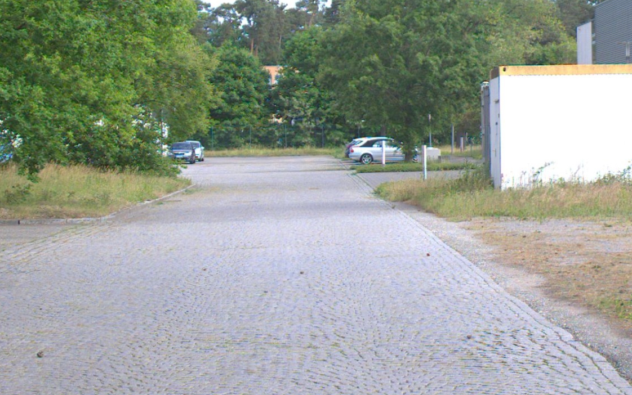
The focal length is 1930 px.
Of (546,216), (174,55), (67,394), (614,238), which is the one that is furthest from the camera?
(174,55)

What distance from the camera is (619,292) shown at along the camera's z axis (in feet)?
59.3

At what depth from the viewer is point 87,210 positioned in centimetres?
3844

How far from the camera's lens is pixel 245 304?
17.5m

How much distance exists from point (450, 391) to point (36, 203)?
28.3 meters

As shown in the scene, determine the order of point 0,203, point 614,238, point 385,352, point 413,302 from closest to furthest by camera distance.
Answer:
point 385,352
point 413,302
point 614,238
point 0,203

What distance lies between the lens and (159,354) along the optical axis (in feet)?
44.7

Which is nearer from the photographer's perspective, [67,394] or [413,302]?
[67,394]

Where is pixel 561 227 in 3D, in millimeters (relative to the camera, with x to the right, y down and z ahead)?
(3767, 452, 29578)

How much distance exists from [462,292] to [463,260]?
423 cm

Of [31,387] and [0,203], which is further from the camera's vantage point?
[0,203]

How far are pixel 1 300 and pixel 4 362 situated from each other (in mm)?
5327

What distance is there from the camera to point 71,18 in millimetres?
36484

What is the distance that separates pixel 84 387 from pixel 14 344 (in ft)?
9.03

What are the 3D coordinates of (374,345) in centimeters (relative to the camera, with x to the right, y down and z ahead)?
(43, 108, 1419)

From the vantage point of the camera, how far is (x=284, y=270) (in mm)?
21626

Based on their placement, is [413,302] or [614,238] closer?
[413,302]

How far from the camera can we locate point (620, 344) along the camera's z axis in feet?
44.8

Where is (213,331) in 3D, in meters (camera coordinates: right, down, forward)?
(-0.80, 1.04, 15.19)

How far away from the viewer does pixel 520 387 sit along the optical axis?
1154 cm

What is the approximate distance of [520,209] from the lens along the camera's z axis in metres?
34.9

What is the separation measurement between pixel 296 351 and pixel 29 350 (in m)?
1.95

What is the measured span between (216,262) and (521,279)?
15.6ft
